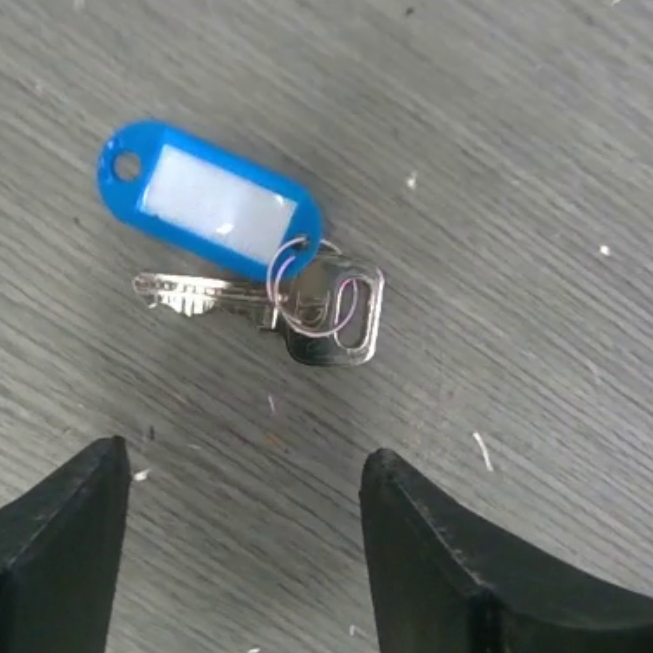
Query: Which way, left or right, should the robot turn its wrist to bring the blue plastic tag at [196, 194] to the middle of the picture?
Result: left
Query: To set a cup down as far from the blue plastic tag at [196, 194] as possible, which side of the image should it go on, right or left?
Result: right
